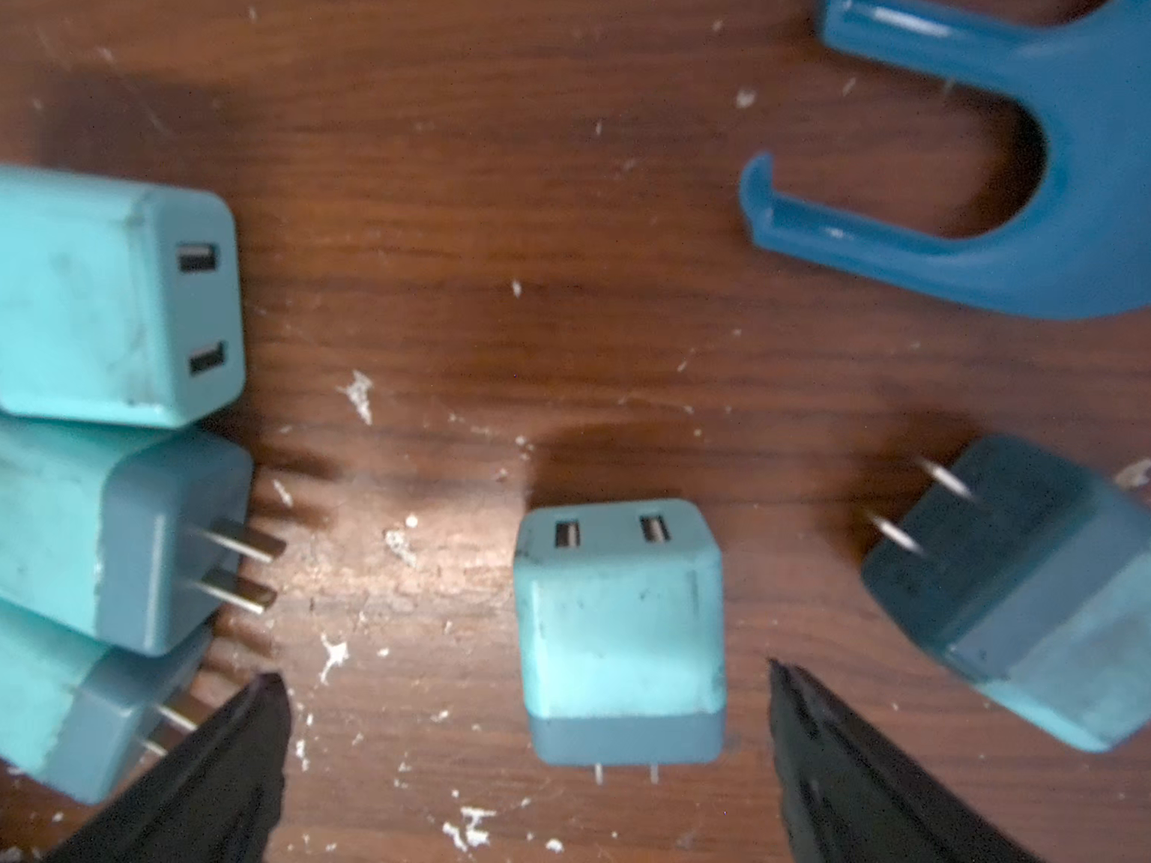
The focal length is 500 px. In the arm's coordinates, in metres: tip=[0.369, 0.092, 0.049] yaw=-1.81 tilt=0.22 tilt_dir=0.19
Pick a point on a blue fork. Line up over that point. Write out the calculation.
Blue fork: at (1053, 222)
Going straight down, the gripper lands at: (510, 685)
Error right in the image ≈ 0.093 m
Error up in the image ≈ 0.082 m
Image right, in the arm's axes = (cos(yaw), sin(yaw)) = (cos(-1.81), sin(-1.81)) = (-0.237, -0.972)
Image up, in the arm's axes = (-sin(yaw), cos(yaw)) = (0.972, -0.237)
Move = error right × image right + error up × image up = 0.093 × (-0.237, -0.972) + 0.082 × (0.972, -0.237) = (0.058, -0.110) m
New position = tip + move = (0.369, 0.092) + (0.058, -0.110) = (0.427, -0.018) m
Length of the move = √(0.058² + (-0.110)²) = 0.124 m
Lined up before the move (within 0.02 m)? 0.124 ≥ 0.02, so no
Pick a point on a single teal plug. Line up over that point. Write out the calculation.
Single teal plug: at (617, 634)
Going straight down, the gripper lands at: (510, 685)
Error right in the image ≈ 0.020 m
Error up in the image ≈ 0.013 m
Image right, in the arm's axes = (cos(yaw), sin(yaw)) = (cos(-1.81), sin(-1.81)) = (-0.237, -0.972)
Image up, in the arm's axes = (-sin(yaw), cos(yaw)) = (0.972, -0.237)
Move = error right × image right + error up × image up = 0.020 × (-0.237, -0.972) + 0.013 × (0.972, -0.237) = (0.008, -0.023) m
New position = tip + move = (0.369, 0.092) + (0.008, -0.023) = (0.377, 0.069) m
Length of the move = √(0.008² + (-0.023)²) = 0.024 m
Lined up before the move (within 0.02 m)? 0.024 ≥ 0.02, so no
